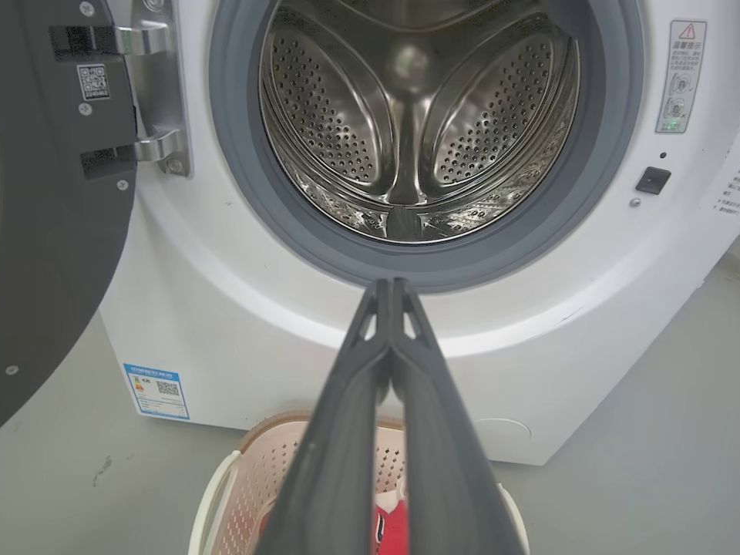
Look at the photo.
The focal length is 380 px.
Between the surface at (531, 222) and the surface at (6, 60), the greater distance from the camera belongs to the surface at (531, 222).
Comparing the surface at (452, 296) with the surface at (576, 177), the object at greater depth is the surface at (452, 296).
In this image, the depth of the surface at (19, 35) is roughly 20.1cm.
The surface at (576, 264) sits 36.9cm from the camera.
